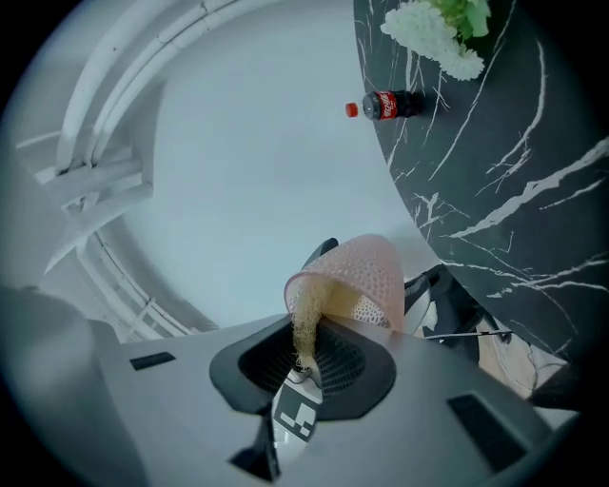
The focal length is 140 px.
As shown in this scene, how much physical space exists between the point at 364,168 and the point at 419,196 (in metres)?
0.389

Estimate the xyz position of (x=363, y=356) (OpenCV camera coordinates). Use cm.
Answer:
(2.6, 5.2, 5.4)

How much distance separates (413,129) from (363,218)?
554 millimetres

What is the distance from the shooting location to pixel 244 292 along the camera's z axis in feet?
3.672

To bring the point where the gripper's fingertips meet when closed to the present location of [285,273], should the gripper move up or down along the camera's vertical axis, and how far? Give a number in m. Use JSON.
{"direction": "down", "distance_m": 0.162}

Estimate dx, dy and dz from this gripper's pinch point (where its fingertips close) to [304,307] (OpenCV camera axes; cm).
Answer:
(0.6, -0.9, -1.3)

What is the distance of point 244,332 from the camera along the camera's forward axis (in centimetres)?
7.0

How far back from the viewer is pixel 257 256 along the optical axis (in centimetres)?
92.0

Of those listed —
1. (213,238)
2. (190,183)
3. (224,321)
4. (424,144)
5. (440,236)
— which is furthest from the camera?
(224,321)

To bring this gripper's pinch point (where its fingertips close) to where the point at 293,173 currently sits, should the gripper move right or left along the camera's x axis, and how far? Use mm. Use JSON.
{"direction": "left", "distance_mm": 53}

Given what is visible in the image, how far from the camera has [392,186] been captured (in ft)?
2.199

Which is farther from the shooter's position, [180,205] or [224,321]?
[224,321]

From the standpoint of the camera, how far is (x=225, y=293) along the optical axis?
3.714 ft

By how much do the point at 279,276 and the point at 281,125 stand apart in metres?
0.909

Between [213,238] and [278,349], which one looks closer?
[278,349]

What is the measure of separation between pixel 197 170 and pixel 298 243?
715mm

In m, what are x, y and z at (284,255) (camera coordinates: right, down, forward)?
(-0.135, 0.079, 0.915)

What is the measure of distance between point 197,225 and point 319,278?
1.002m

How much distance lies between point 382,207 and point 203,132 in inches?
40.20

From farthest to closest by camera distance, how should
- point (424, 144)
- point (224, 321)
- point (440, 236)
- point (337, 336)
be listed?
point (224, 321) > point (440, 236) > point (424, 144) > point (337, 336)

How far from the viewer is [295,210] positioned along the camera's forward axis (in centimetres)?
75.7

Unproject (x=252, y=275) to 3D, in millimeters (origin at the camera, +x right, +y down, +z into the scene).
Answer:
(-394, 239, 1012)

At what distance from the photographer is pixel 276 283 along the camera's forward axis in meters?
1.057

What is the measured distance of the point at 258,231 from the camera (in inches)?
32.39

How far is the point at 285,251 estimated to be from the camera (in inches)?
35.41

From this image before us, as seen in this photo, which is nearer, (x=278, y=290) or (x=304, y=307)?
(x=304, y=307)

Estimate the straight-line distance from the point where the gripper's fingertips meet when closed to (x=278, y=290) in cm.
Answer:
106.2
